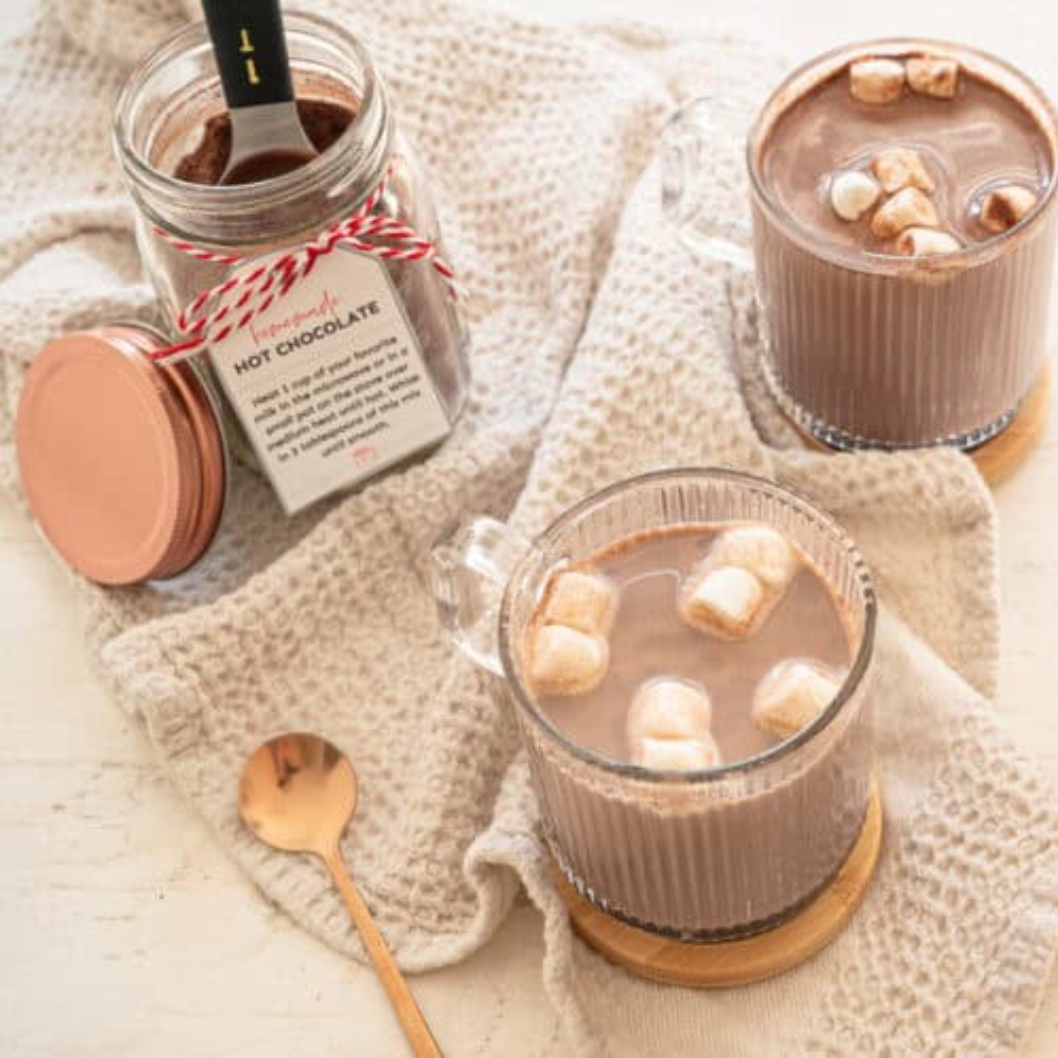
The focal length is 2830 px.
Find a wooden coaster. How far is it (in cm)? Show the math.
Pixel: (745, 948)
Edges: (601, 953), (863, 893)
Apparent size = sqrt((863 - 601)^2 + (953 - 893)^2) = 269 px
Actual size ≈ 6.5 cm
Distance = focal length * actual size / apparent size = 2830 * 6.5 / 269 = 68.4 cm
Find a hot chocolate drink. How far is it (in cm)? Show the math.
Pixel: (694, 700)
Edges: (673, 471), (715, 938)
Apparent size = sqrt((715 - 673)^2 + (938 - 471)^2) = 469 px
Actual size ≈ 11.0 cm
Distance = focal length * actual size / apparent size = 2830 * 11.0 / 469 = 66.4 cm
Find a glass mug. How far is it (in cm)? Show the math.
Pixel: (700, 813)
Edges: (569, 512), (777, 923)
Apparent size = sqrt((777 - 569)^2 + (923 - 512)^2) = 461 px
Actual size ≈ 10.8 cm
Distance = focal length * actual size / apparent size = 2830 * 10.8 / 461 = 66.3 cm
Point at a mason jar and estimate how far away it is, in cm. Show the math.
Pixel: (327, 297)
Edges: (200, 26), (386, 467)
Apparent size = sqrt((386 - 200)^2 + (467 - 26)^2) = 479 px
Actual size ≈ 12.1 cm
Distance = focal length * actual size / apparent size = 2830 * 12.1 / 479 = 71.5 cm
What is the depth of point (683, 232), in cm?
75.5
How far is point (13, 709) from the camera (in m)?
0.731
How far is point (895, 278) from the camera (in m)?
0.711
